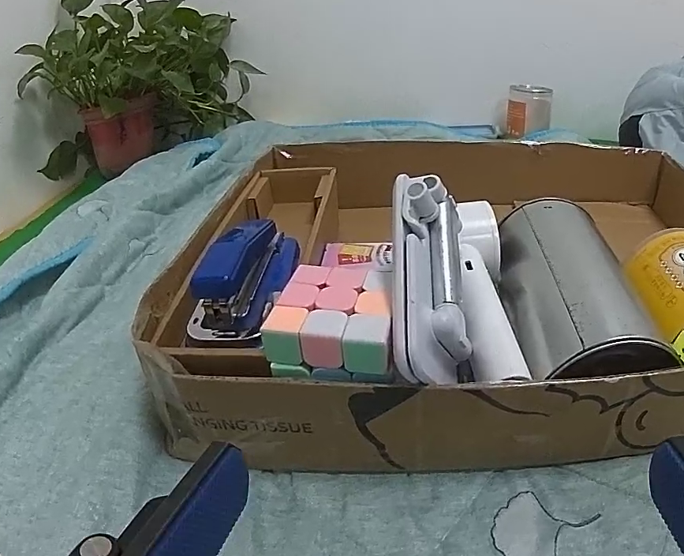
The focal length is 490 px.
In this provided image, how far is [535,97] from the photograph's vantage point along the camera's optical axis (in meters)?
0.81

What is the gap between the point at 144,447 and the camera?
26.9cm

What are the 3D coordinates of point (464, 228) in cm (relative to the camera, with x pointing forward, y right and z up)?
(30.2, 7.7, 3.2)

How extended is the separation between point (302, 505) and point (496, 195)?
41.1cm

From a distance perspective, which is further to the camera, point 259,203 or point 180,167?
point 180,167

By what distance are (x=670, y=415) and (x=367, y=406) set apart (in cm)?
16.3

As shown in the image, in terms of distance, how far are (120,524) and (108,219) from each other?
16.26 inches

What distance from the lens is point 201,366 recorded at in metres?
0.25

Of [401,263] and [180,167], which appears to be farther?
[180,167]

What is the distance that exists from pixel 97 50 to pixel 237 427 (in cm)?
75.1

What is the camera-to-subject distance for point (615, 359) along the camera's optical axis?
19.9 cm

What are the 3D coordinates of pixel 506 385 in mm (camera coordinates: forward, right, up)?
(206, 73, -49)

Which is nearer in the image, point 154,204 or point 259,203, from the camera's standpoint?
point 259,203

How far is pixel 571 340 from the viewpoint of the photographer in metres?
0.21

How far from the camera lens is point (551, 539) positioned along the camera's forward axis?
197 mm

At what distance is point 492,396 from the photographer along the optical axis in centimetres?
21.0

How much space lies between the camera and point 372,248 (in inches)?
15.38
